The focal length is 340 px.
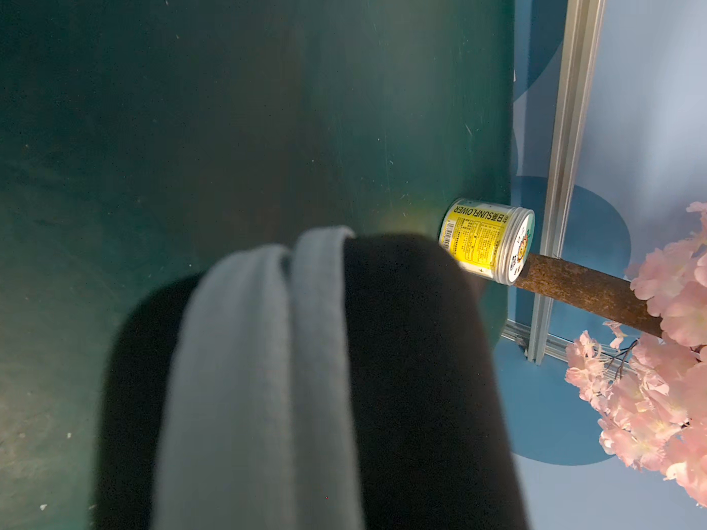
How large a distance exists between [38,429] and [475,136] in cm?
42.9

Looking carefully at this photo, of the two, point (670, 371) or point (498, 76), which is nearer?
point (670, 371)

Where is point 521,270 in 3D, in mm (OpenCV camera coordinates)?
(213, 7, 420)

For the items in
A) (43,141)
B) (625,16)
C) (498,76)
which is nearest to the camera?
(43,141)

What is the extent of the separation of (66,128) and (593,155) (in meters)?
0.514

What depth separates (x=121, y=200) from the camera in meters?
0.158

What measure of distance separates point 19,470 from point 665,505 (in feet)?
2.767

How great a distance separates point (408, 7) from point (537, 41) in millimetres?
209

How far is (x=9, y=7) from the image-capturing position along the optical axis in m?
0.120

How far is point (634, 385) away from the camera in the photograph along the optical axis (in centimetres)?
27.7

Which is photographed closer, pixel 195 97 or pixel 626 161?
pixel 195 97

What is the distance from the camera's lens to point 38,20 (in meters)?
0.125

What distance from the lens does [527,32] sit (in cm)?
37.1

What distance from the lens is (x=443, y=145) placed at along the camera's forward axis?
0.350 metres

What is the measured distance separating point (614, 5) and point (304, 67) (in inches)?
12.92

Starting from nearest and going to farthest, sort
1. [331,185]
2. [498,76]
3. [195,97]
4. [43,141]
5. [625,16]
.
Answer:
1. [43,141]
2. [195,97]
3. [331,185]
4. [625,16]
5. [498,76]

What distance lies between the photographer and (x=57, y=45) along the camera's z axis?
0.130m

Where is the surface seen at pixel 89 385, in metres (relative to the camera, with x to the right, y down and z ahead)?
(-0.126, 0.054, 0.169)

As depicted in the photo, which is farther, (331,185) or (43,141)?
(331,185)

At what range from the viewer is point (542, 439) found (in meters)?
0.661

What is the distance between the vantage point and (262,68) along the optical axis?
188mm

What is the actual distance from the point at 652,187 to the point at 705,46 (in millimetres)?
154

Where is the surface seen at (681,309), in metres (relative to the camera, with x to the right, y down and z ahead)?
(0.235, 0.029, 0.229)
